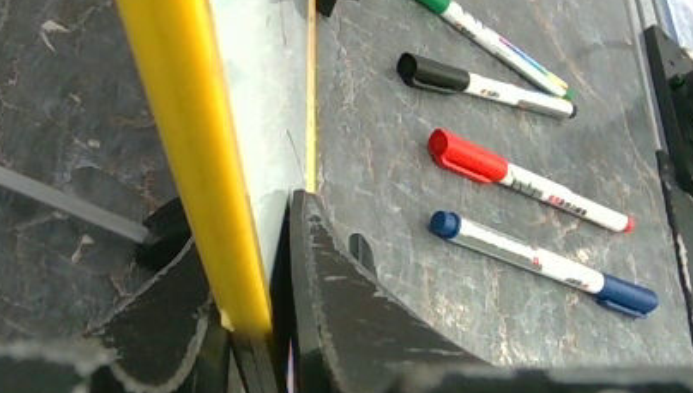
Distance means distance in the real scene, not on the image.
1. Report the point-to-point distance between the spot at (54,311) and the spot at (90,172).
1.7 inches
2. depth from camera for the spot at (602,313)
14.0 inches
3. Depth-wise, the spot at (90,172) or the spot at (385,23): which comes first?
The spot at (90,172)
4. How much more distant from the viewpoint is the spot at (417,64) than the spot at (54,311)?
6.3 inches
